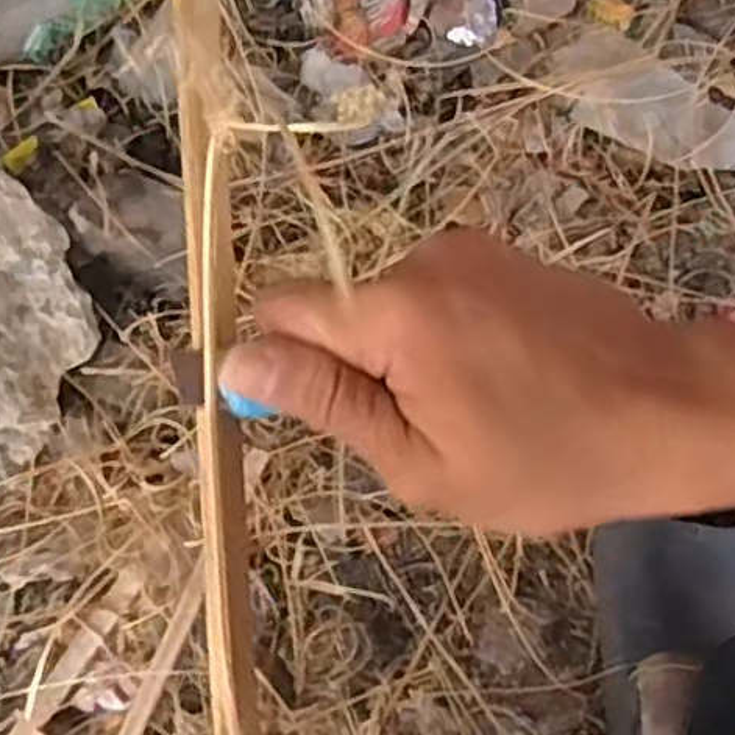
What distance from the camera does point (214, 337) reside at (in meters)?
0.289

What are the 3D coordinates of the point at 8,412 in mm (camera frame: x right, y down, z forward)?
(-275, 34, 762)

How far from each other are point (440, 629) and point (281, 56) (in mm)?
533

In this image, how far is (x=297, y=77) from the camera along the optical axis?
2.988 feet

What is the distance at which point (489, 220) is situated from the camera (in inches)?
34.03

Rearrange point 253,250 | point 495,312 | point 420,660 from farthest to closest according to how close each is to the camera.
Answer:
point 253,250 > point 420,660 > point 495,312

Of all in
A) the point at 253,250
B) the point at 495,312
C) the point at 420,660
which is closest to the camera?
the point at 495,312

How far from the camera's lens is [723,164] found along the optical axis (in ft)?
2.776

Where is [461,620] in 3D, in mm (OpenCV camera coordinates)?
(69, 186, 736)

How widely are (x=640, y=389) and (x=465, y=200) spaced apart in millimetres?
605

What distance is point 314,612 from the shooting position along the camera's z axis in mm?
758

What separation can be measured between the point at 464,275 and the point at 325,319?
4.1 centimetres

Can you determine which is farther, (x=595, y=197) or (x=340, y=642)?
(x=595, y=197)

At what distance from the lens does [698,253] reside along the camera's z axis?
2.696ft

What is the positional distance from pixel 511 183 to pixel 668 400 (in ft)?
2.040

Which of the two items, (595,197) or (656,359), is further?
(595,197)

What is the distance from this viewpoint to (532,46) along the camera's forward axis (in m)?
0.913

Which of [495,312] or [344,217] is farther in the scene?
[344,217]

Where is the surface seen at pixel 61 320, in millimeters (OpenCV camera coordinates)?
(-244, -38, 789)

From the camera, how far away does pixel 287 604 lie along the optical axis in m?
0.759

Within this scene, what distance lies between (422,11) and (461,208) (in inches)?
8.55

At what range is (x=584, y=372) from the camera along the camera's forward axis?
0.276m

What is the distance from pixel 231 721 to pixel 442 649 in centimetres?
47.3
